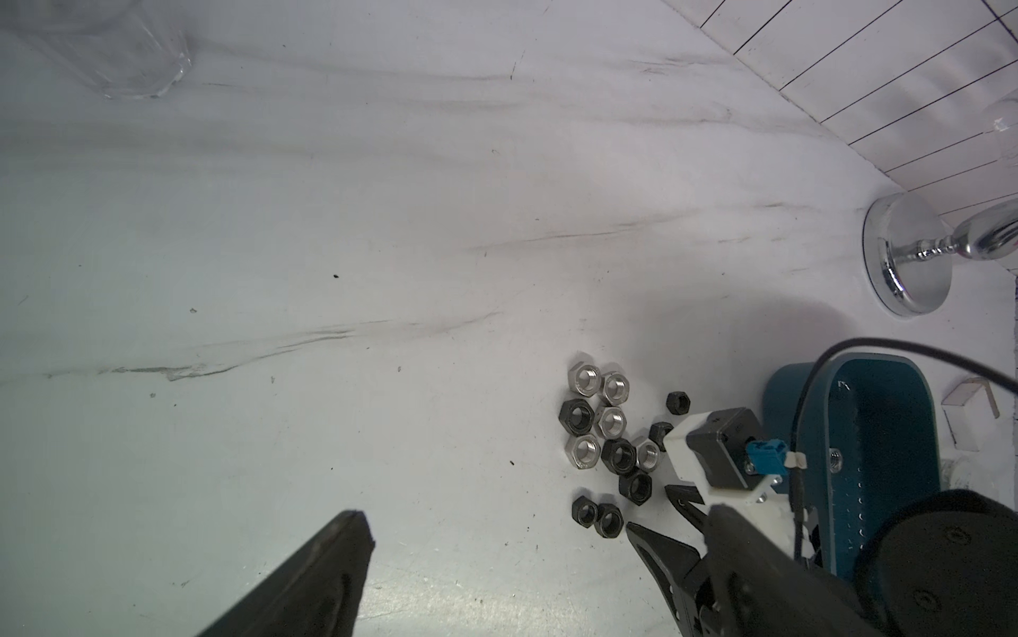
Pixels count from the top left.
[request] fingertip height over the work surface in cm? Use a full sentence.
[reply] To bring its tips level with the work surface, the hand must descend 16.2 cm.
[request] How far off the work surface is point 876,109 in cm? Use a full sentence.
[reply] Relative to the work surface, the height of point 876,109 is 4.3 cm.
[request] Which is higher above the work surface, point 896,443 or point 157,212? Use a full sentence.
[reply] Of point 896,443 and point 157,212, point 896,443 is higher.
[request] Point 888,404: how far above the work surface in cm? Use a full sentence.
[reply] Point 888,404 is 4.2 cm above the work surface.
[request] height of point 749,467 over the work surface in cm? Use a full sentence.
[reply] Measured up from the work surface, point 749,467 is at 11.5 cm.
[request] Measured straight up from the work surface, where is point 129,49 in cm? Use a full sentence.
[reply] Measured up from the work surface, point 129,49 is at 2.7 cm.
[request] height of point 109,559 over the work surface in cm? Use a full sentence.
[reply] Measured up from the work surface, point 109,559 is at 0.0 cm.
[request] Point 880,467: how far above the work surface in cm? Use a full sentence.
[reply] Relative to the work surface, the height of point 880,467 is 2.9 cm.
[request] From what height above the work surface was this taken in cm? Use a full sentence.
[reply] The camera is 25.5 cm above the work surface.
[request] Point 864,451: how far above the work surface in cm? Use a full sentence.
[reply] Relative to the work surface, the height of point 864,451 is 1.7 cm.
